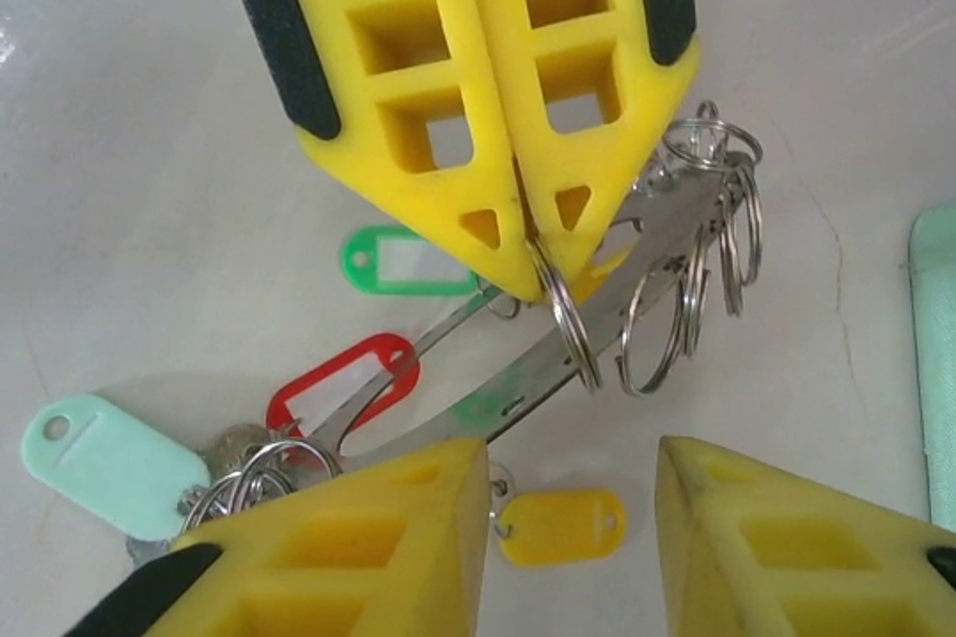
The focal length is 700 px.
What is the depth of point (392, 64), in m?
0.092
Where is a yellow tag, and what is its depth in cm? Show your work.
Location: (564, 526)
Opposite edges: (560, 493), (565, 563)
Apparent span = sqrt((565 - 560)**2 + (563 - 493)**2) = 70 px
True span ~ 2.2 cm
Depth = focal length * true span / apparent span = 700 * 2.2 / 70 = 22.0 cm
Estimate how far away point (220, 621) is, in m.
0.055
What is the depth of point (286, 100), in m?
0.083
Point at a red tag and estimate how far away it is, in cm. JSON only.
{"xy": [376, 352], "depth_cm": 21.9}
